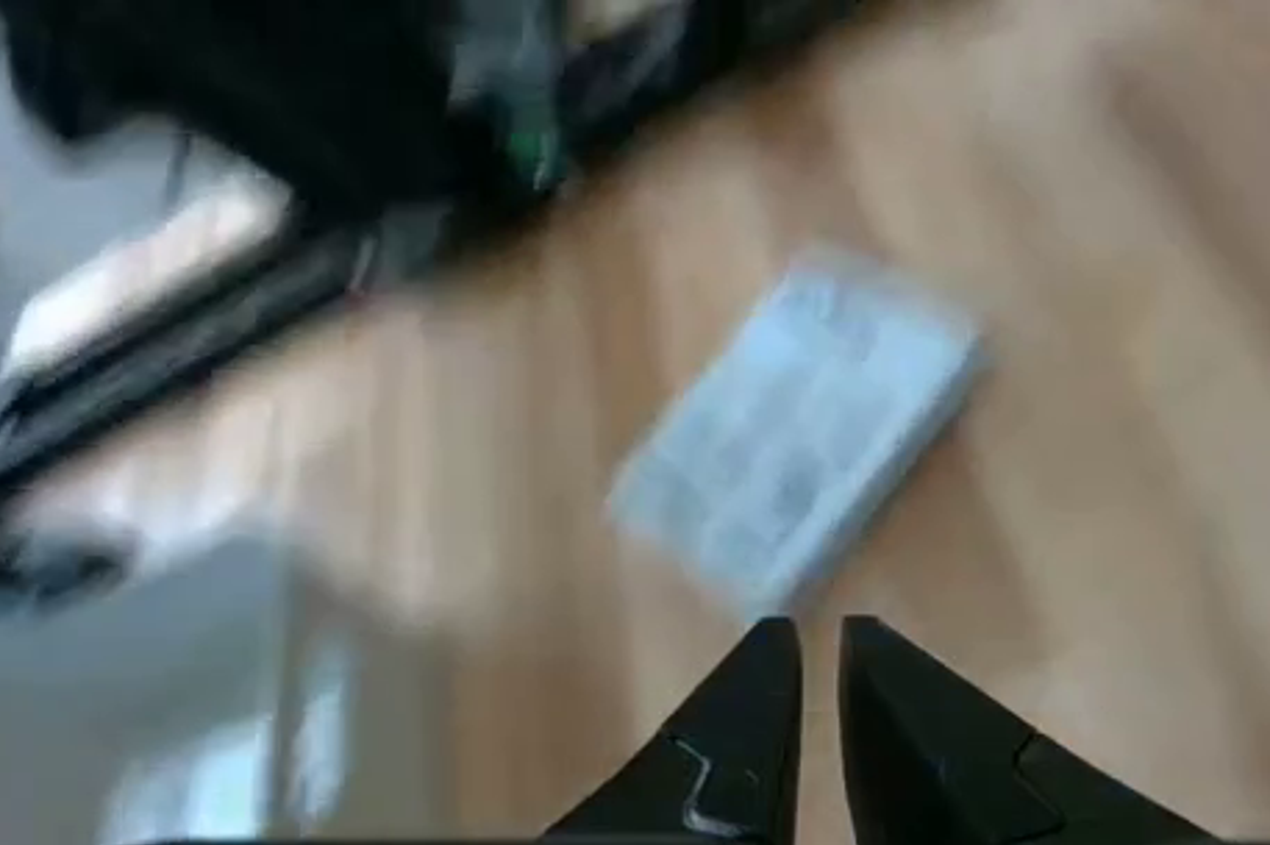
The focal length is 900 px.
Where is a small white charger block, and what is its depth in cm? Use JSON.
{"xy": [773, 460], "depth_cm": 30.0}
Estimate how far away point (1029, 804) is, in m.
0.063
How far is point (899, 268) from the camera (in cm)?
33.2
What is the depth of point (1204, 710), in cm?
22.9
